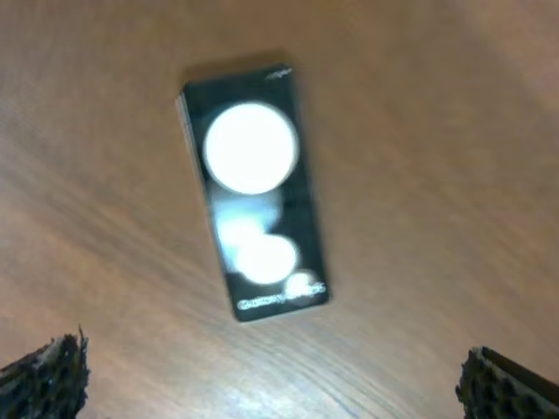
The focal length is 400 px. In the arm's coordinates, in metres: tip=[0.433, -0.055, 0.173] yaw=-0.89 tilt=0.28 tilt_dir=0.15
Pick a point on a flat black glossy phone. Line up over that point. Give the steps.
Flat black glossy phone: at (254, 197)
Going straight down, the gripper lands at: (242, 216)
Error right in the image ≈ 0.009 m
Error up in the image ≈ 0.012 m
Image right, in the arm's axes = (cos(yaw), sin(yaw)) = (cos(-0.89), sin(-0.89)) = (0.629, -0.777)
Image up, in the arm's axes = (-sin(yaw), cos(yaw)) = (0.777, 0.629)
Move = error right × image right + error up × image up = 0.009 × (0.629, -0.777) + 0.012 × (0.777, 0.629) = (0.015, 0.001) m
Target = tip + move = (0.433, -0.055) + (0.015, 0.001) = (0.448, -0.054) m
Length of the move = √(0.015² + 0.001²) = 0.015 m
Lined up before moving (within 0.02 m)? 0.015 < 0.02, so yes
